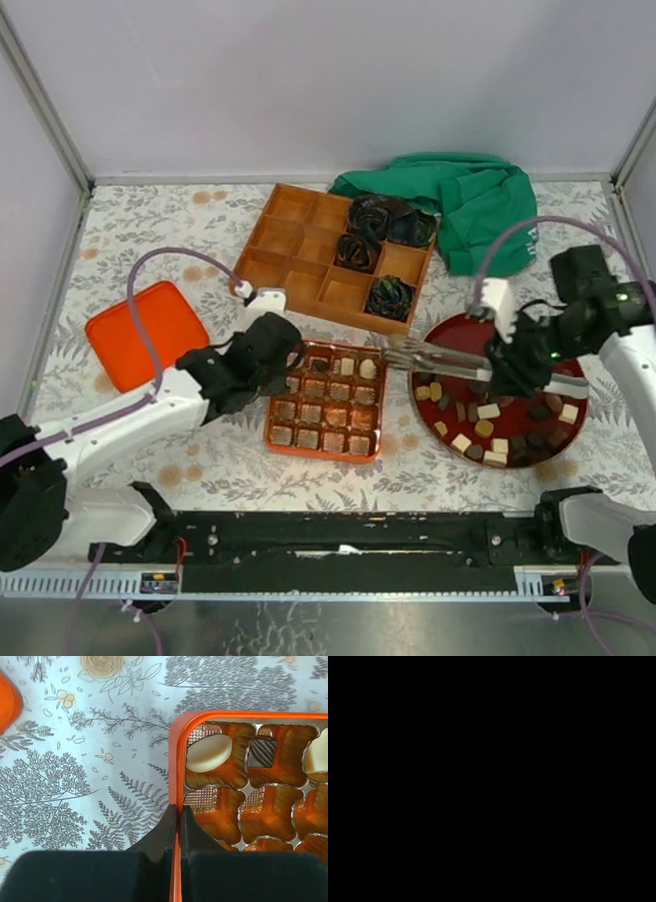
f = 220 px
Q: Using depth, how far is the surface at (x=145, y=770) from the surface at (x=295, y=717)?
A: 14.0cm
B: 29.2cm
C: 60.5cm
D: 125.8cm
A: A
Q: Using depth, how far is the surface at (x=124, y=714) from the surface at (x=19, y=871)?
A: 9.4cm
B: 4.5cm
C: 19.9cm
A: C
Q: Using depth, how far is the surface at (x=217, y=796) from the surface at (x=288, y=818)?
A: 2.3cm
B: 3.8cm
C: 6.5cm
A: C
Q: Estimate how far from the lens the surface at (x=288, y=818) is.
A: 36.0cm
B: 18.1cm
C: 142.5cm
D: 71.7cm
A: B
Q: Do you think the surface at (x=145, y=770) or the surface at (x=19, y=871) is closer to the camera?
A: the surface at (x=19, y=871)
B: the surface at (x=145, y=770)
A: A
